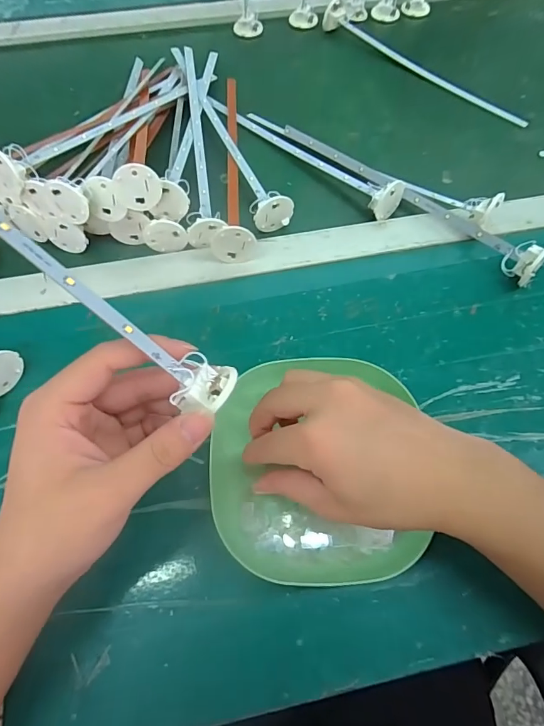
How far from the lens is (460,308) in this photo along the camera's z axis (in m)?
0.37

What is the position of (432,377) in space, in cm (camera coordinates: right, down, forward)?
(12.5, 1.1, 34.2)

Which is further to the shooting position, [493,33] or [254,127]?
[493,33]

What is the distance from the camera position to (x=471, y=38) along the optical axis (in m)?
0.58

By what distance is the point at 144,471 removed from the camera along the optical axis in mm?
194

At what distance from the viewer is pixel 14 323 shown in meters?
0.36

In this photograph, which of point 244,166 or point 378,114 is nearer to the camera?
point 244,166

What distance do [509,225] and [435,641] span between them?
357 millimetres

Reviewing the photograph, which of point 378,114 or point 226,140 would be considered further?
point 378,114

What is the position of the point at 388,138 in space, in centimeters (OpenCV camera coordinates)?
(13.1, -25.5, 48.4)

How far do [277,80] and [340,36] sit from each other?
0.429 feet

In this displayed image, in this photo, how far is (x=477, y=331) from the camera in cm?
35.9

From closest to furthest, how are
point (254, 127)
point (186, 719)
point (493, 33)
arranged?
point (186, 719)
point (254, 127)
point (493, 33)

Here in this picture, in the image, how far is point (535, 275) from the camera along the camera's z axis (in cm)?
38.4

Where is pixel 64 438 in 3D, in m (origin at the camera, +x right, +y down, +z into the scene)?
(-0.095, 0.034, 0.198)

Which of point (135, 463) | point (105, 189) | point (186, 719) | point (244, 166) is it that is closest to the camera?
point (135, 463)

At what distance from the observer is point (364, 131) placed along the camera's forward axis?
488 mm

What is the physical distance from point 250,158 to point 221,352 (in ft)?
0.80

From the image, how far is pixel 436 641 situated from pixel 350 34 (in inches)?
26.48

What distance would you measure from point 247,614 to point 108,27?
0.70 m

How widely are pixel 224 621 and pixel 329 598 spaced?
0.07 m

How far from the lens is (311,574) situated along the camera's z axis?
0.27 meters

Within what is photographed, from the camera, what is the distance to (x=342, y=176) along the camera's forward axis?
17.06 inches
